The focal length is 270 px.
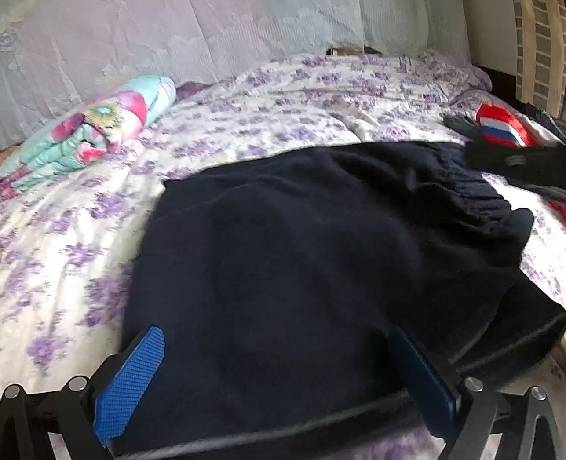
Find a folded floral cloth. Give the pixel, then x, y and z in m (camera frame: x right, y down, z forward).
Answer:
[101,127], at (-0.321, -0.193, 0.381)

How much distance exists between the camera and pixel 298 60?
0.64m

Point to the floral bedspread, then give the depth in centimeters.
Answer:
(57, 237), 21.9 centimeters

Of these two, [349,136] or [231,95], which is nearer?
[349,136]

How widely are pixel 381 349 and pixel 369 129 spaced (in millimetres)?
371

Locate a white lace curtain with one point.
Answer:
(189, 21)

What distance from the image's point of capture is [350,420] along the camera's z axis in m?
0.08

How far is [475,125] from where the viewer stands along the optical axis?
16.37 inches

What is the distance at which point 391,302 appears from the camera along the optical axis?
116 millimetres

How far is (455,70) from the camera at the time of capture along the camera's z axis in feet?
1.91

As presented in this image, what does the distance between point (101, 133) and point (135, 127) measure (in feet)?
0.30

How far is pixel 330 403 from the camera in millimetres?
86

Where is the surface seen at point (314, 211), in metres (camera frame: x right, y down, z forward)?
(0.018, -0.011, 0.159)

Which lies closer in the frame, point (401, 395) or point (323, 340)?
point (401, 395)

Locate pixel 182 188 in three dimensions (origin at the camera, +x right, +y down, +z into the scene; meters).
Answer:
(-0.083, -0.036, 0.213)

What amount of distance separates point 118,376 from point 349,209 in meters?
0.14

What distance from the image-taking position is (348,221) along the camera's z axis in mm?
150

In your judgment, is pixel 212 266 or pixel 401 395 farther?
pixel 212 266

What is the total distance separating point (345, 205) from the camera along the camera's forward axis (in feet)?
0.53

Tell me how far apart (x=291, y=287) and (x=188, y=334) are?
0.05 meters
